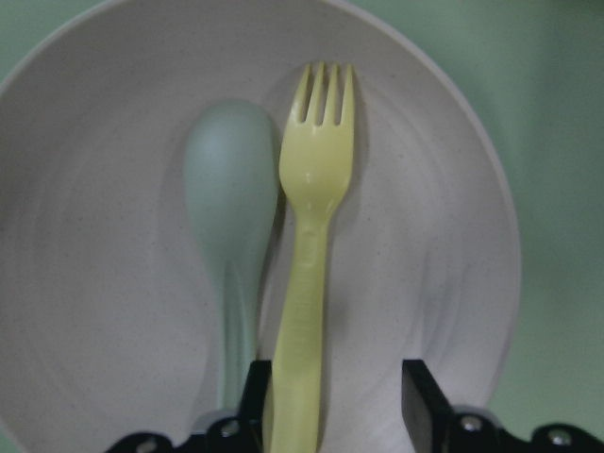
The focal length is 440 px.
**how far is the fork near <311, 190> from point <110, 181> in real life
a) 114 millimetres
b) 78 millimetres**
b) 78 millimetres

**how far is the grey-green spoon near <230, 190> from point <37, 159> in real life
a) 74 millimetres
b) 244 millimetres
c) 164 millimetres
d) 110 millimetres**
a) 74 millimetres

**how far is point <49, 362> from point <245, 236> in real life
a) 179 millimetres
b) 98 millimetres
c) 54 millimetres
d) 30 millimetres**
b) 98 millimetres

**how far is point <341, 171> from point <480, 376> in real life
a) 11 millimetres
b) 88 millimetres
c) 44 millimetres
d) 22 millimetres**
b) 88 millimetres

